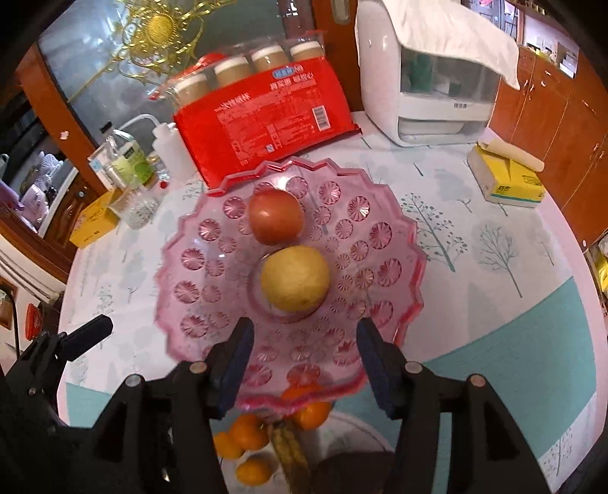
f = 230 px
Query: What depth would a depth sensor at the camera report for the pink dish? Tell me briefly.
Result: 22.8cm, roughly.
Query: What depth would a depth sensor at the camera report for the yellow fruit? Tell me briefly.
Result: 20.9cm, roughly.
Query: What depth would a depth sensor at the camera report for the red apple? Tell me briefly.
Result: 23.8cm, roughly.
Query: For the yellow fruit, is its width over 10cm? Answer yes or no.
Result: No.
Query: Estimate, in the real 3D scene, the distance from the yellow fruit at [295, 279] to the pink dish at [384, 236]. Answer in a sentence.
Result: I get 10.1cm.
